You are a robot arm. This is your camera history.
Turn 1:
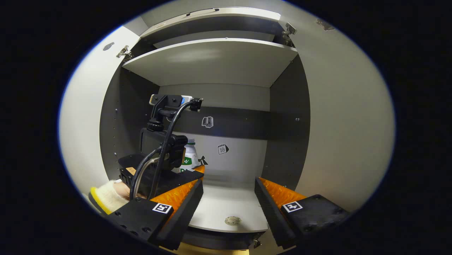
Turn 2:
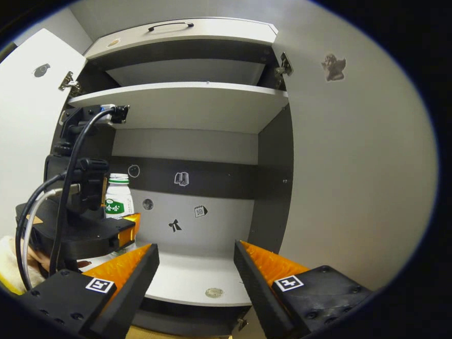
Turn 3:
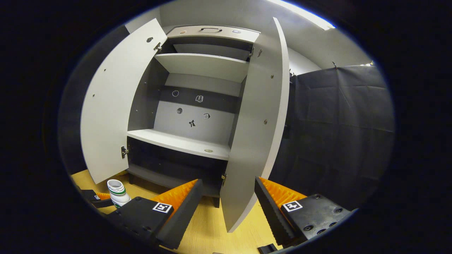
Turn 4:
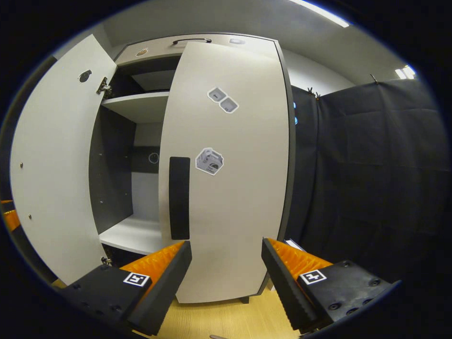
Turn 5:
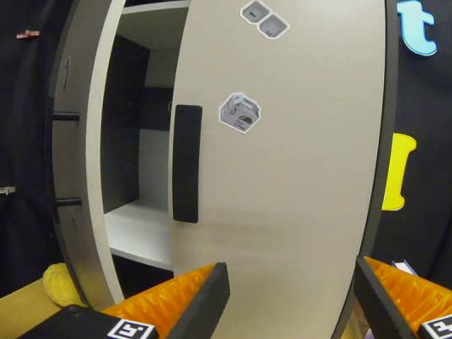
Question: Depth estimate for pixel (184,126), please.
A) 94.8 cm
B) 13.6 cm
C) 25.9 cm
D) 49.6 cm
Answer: C

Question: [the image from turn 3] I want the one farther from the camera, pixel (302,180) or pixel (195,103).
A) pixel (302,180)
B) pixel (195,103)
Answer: A

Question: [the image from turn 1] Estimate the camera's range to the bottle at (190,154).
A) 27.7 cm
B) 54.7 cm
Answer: A

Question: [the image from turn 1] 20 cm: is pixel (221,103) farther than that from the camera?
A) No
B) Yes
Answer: B

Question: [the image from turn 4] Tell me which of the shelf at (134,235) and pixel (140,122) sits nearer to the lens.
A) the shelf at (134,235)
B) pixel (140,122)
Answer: A

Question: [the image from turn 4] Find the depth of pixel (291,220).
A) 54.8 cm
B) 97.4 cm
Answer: B

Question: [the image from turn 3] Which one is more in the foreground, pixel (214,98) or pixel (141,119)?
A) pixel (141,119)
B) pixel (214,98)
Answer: A

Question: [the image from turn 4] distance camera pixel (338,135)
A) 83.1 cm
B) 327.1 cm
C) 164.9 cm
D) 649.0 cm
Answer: A

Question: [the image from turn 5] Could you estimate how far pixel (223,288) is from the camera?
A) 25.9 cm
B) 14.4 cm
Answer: B

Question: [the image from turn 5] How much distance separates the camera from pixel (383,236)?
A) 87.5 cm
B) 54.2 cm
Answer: A

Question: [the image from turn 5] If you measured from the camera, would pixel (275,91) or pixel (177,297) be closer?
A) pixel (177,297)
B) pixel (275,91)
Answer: A

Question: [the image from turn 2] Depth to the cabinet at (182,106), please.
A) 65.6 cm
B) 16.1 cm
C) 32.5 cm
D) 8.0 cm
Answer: C

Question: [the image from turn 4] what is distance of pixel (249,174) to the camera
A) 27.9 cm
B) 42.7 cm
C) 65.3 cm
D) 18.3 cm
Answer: A

